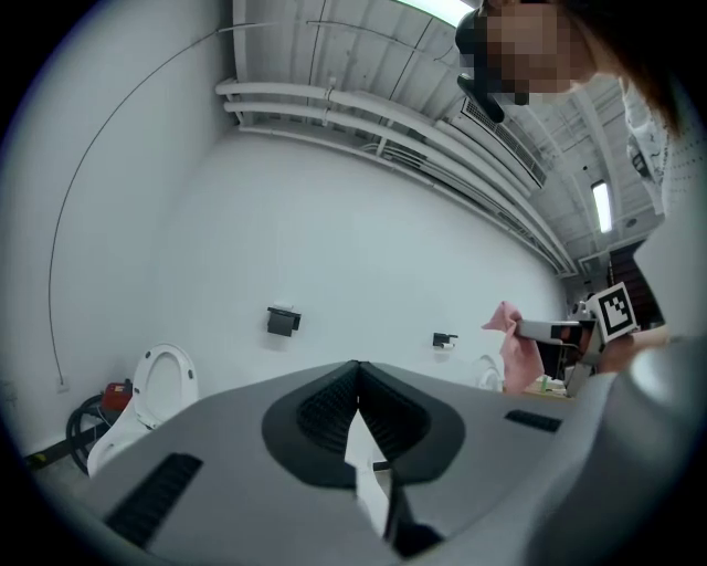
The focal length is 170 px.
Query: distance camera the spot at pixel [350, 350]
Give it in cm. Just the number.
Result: 98.3
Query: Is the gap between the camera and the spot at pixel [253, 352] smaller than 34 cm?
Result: no
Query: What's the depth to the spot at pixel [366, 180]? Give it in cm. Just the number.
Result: 132.5
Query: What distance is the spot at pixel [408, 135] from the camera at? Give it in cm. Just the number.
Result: 115.1
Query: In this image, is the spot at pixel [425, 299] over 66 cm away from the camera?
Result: yes
